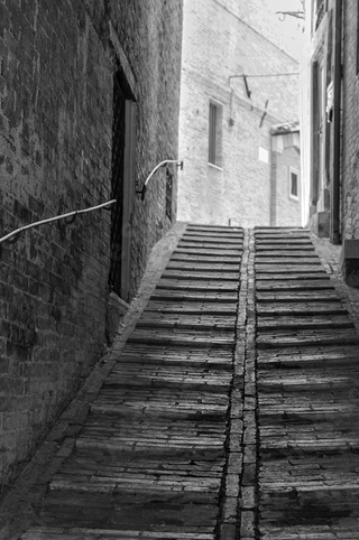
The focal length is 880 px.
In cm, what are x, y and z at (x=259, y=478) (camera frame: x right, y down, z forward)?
(45, 116, 491)

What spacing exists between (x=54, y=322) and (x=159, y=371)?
1.44 metres

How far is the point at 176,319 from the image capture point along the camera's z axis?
7928mm

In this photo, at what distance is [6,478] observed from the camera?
451 cm

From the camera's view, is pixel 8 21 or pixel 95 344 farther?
pixel 95 344

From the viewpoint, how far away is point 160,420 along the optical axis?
5746 millimetres

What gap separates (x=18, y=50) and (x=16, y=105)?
11.2 inches

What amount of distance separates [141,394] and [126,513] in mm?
1687

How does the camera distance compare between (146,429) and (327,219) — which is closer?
(146,429)

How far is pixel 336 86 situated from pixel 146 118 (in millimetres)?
3719

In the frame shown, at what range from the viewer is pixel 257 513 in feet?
14.9

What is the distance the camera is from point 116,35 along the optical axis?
7.54 metres

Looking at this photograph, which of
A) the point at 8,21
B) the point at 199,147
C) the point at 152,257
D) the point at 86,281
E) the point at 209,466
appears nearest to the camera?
the point at 8,21

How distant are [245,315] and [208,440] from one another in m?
2.84

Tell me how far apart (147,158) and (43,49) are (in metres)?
5.14

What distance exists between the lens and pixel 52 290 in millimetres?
5312

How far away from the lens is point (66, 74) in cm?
557

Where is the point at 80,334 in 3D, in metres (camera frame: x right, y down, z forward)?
(-0.69, 0.45, 6.16)

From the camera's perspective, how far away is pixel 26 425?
4.88 meters

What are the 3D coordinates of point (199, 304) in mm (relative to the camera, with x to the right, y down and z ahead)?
(190, 328, 8492)

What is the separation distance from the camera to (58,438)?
17.6 ft

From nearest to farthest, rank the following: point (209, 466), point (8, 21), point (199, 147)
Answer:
point (8, 21) < point (209, 466) < point (199, 147)
